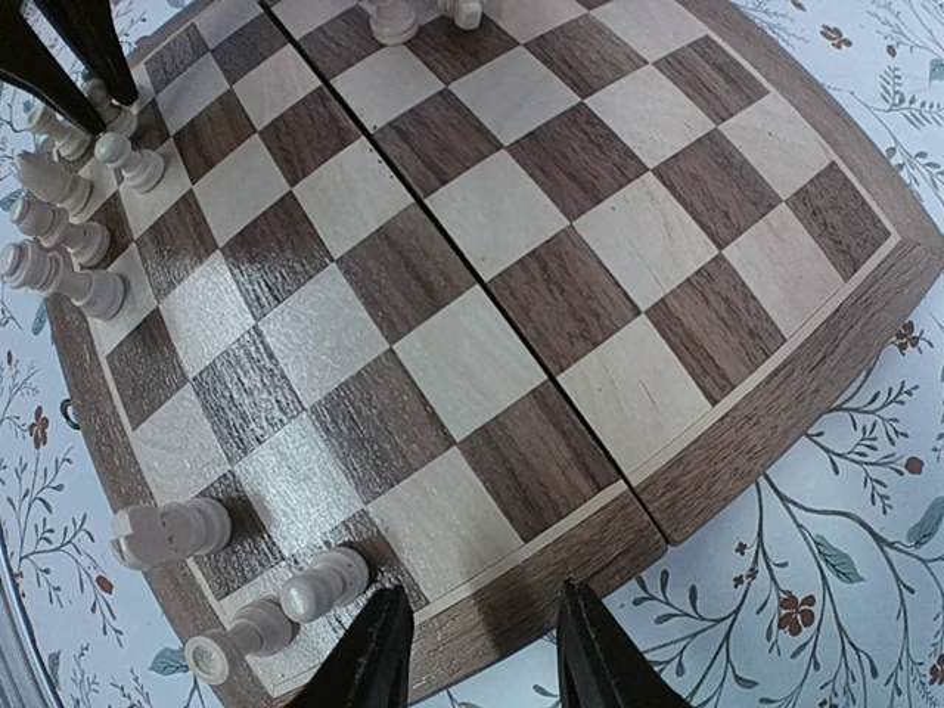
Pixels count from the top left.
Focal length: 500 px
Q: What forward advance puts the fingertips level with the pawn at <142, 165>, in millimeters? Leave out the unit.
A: 97
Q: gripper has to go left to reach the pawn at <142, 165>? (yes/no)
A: Yes.
